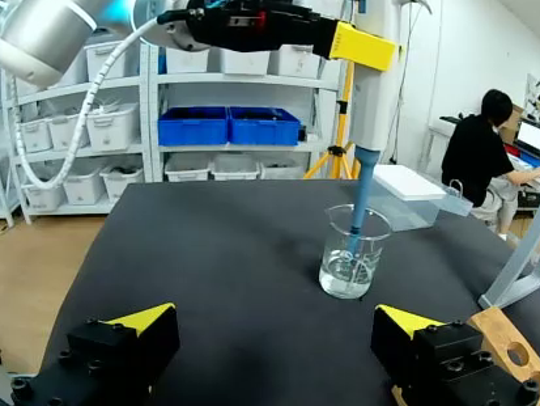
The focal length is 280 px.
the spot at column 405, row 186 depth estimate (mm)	395
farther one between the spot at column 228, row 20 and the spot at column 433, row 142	spot at column 433, row 142
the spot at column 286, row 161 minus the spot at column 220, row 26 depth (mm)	1967
